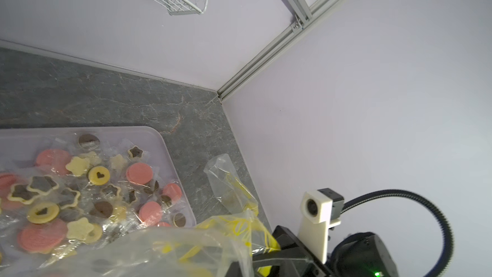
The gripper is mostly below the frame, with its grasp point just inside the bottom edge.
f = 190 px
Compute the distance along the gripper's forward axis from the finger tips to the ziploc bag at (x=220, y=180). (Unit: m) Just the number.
0.38
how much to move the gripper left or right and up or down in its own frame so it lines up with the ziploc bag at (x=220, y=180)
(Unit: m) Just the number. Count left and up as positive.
0.10, -0.18
